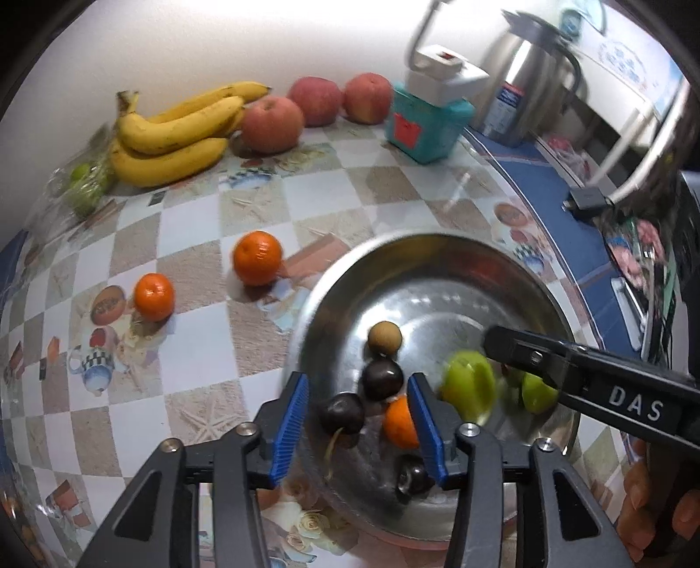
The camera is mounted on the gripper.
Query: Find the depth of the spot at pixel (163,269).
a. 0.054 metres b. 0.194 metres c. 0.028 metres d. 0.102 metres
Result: b. 0.194 metres
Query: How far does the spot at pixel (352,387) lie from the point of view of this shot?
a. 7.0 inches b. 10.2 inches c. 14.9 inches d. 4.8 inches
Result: a. 7.0 inches
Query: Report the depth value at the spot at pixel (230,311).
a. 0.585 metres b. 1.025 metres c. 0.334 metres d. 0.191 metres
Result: d. 0.191 metres
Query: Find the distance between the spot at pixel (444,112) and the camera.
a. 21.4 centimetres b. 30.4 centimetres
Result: a. 21.4 centimetres
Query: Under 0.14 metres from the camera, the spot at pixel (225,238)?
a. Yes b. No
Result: b. No
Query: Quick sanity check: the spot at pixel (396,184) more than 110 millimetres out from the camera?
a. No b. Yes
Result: b. Yes
